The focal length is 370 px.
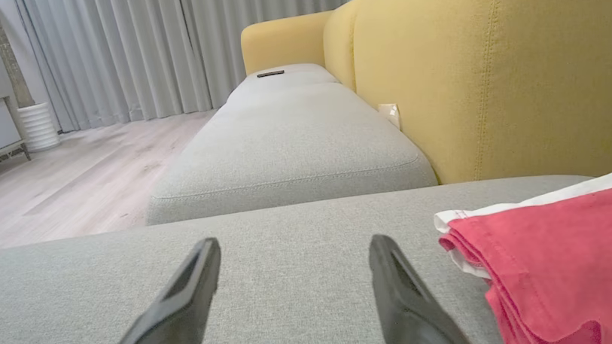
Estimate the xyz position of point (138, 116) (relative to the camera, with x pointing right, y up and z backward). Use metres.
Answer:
(-1.707, 0.562, -3.793)

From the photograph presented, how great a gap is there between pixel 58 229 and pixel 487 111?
61.35 inches

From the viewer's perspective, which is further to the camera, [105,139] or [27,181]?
[105,139]

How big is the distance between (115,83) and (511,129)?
3.876 m

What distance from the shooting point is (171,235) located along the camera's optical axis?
414mm

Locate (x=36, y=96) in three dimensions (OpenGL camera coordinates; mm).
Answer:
(-2548, 715, -3471)

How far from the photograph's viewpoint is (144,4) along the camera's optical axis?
3.483 m

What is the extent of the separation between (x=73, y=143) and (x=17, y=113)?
49.7cm

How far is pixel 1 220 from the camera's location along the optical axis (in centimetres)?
161.9

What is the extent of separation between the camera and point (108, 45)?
3570mm

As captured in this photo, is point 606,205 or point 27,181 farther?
point 27,181

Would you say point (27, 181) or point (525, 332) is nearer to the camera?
point (525, 332)

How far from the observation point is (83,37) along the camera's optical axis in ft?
11.616

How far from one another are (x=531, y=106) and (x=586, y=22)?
12.2cm

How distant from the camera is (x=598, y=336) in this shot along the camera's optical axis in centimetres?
16.6

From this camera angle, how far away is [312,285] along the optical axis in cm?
28.7

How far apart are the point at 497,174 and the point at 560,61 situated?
17.8cm

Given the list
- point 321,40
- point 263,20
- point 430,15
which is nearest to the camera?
point 430,15

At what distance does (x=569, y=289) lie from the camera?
202mm

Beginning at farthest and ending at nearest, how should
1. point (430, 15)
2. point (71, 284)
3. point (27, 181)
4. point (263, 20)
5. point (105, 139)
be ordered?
point (263, 20), point (105, 139), point (27, 181), point (430, 15), point (71, 284)

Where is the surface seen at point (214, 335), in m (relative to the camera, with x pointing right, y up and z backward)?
(-0.063, -0.114, -0.245)

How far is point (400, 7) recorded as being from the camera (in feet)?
3.021

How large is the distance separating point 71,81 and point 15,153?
1031 millimetres
